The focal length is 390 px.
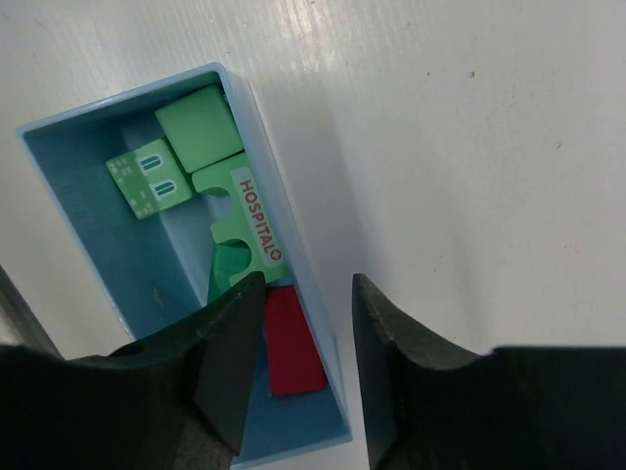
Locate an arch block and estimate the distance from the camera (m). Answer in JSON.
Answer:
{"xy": [245, 220], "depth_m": 0.170}

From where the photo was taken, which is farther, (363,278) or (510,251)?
(510,251)

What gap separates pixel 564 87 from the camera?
0.197m

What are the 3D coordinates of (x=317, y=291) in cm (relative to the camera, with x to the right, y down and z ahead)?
(-0.3, 3.5, 22.7)

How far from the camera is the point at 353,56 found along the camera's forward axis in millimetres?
188

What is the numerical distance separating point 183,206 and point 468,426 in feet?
0.637

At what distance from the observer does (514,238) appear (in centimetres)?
22.5

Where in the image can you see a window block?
(147, 181)

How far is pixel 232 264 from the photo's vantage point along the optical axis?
197 mm

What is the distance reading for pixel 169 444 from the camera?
0.064 m

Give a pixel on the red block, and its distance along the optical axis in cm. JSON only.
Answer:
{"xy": [293, 343], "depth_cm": 20.2}

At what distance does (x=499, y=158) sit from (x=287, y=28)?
0.129 metres

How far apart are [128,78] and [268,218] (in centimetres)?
10.1

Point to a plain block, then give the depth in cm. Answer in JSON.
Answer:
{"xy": [201, 121], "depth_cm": 16.1}

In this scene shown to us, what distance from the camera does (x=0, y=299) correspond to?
0.221 m

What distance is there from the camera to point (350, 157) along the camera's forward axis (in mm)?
204

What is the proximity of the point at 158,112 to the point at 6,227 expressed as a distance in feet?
0.413

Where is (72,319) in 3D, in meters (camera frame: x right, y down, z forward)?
(-0.150, 0.053, 0.230)

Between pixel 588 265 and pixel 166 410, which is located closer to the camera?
pixel 166 410

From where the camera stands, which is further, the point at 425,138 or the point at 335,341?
the point at 335,341

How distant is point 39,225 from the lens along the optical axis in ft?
0.686

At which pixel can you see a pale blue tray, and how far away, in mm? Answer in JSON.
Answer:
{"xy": [127, 264], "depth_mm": 164}
